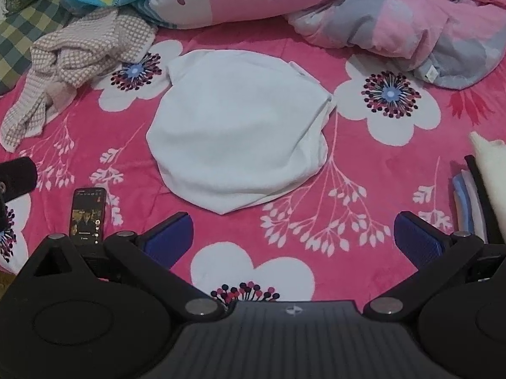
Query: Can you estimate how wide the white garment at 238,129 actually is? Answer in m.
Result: roughly 0.301 m
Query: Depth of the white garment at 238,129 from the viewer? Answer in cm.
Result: roughly 51.4 cm
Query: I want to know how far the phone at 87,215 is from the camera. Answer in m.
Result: roughly 0.464 m
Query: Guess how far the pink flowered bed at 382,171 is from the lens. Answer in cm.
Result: roughly 55.3 cm
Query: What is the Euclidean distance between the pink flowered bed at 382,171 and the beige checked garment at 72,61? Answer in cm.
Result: roughly 68.1 cm
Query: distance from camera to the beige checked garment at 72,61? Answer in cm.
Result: roughly 55.5 cm
